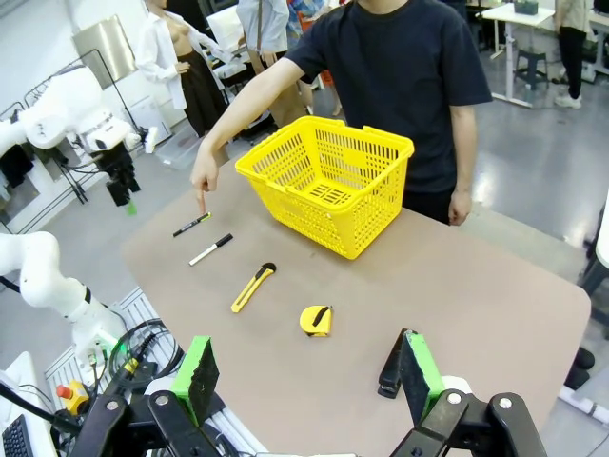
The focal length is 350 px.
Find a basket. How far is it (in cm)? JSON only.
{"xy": [328, 178], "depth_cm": 95.4}
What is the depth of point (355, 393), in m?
0.542
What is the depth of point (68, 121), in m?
0.527
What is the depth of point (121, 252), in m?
1.013
